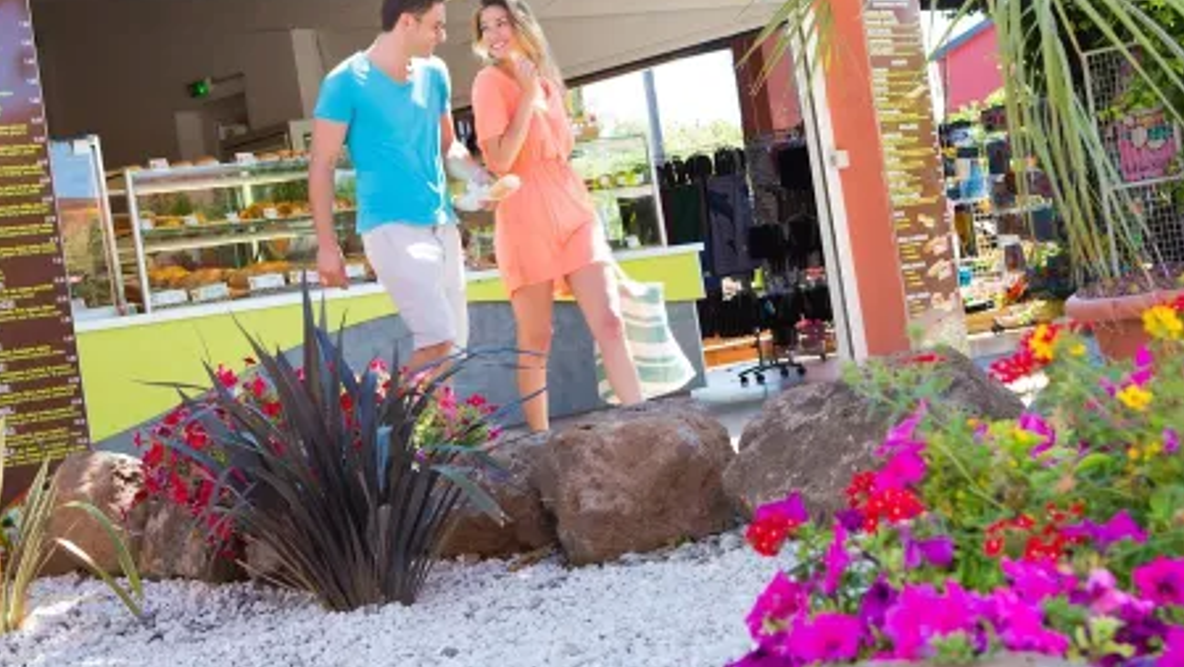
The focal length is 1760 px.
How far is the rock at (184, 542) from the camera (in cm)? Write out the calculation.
Edges: (138, 561), (244, 561)
Physical size ≈ 28.3 cm
Size in the image = 244 - 138 = 106 px
Depth = focal length · physical size / size in the image = 1760 · 28.3 / 106 = 469.9 cm
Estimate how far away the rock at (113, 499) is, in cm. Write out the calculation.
Edges: (101, 449), (85, 571)
Physical size ≈ 34.7 cm
Size in the image = √((101 - 85)² + (571 - 449)²) = 123 px
Depth = focal length · physical size / size in the image = 1760 · 34.7 / 123 = 496.5 cm
